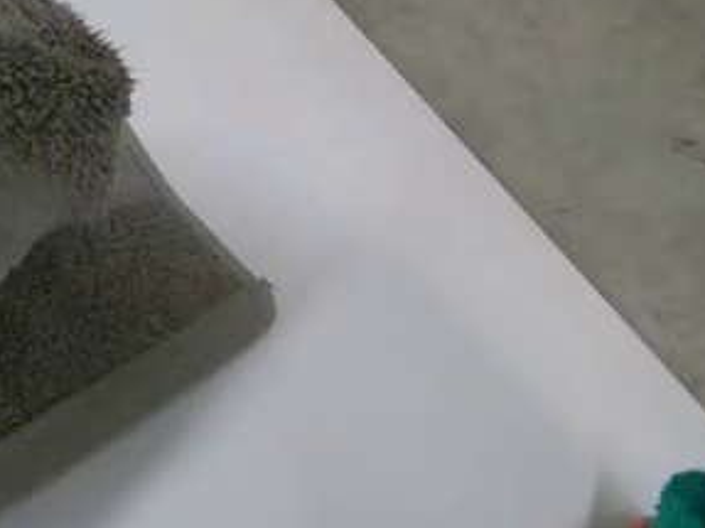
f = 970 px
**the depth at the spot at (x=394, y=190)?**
500 mm

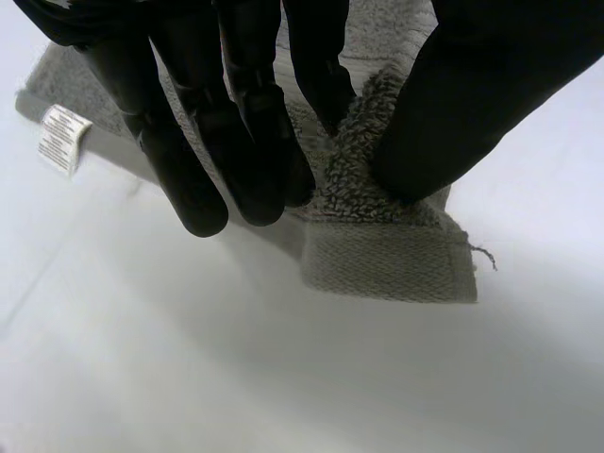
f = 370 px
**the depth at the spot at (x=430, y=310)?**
186 mm

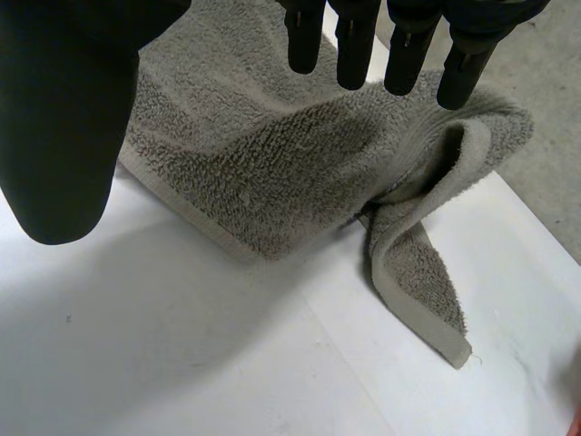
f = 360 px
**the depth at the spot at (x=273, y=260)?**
193 mm

